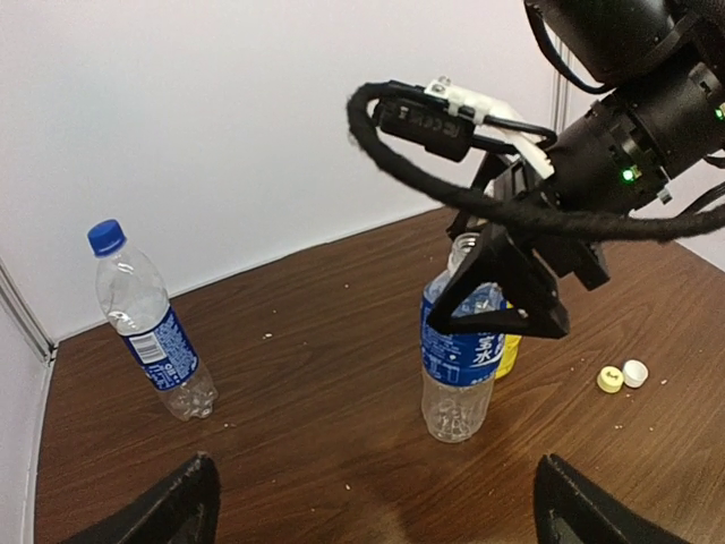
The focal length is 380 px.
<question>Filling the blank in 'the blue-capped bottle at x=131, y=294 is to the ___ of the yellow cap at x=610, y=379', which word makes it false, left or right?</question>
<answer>Right</answer>
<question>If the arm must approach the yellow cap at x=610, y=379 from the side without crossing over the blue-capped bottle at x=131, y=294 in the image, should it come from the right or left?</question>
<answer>Right</answer>
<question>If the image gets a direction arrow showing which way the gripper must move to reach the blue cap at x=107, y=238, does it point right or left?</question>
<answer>Left</answer>
